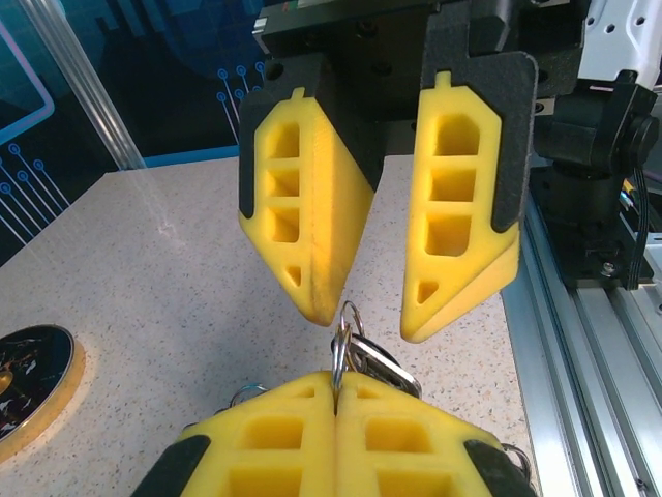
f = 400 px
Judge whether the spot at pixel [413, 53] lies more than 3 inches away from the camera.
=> yes
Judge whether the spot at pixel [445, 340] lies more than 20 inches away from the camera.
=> no
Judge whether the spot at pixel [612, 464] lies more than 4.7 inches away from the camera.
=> yes
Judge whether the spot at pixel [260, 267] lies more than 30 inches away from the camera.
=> no
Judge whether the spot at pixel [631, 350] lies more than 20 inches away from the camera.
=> no
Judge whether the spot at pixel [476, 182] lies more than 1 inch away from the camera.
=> yes
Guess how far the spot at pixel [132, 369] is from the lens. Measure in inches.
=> roughly 15.6 inches
